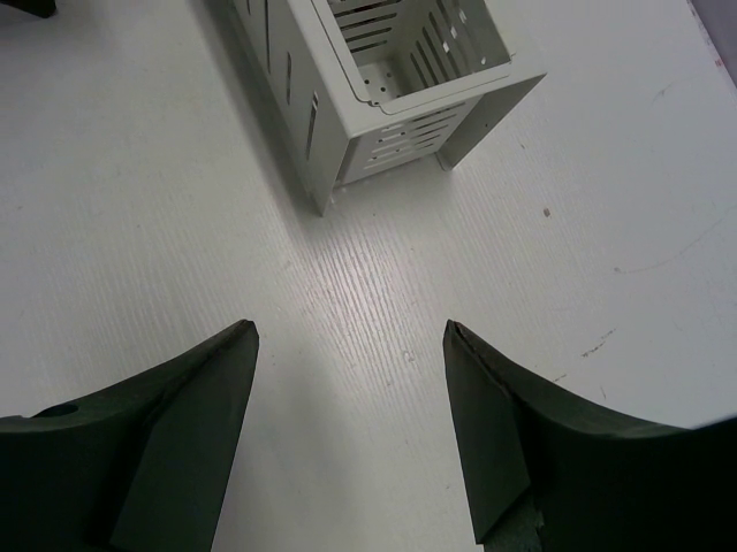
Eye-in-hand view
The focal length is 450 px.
Compare the depth of the spot at pixel (441, 128) and the spot at pixel (584, 270). Which is farther? Return JSON.
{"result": "spot at pixel (584, 270)"}
Compare the depth of the spot at pixel (206, 46) and the spot at pixel (40, 403). Which is farther? Return JSON.
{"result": "spot at pixel (206, 46)"}
Compare the depth of the spot at pixel (146, 290) and the spot at pixel (486, 244). Which is farther? Return JSON.
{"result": "spot at pixel (486, 244)"}
How much distance separates the camera from the spot at pixel (379, 535)? [cm] Return JSON.
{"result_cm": 29.8}
How far from the spot at pixel (441, 128) is the spot at pixel (584, 270)? [cm] Return JSON.
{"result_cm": 17.2}
Distance between the spot at pixel (379, 535) and the spot at pixel (486, 244) please
[cm] Return JSON.
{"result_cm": 21.7}
need distance the spot at pixel (206, 46) to the spot at pixel (40, 403)
[cm] Return JSON.
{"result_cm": 26.1}
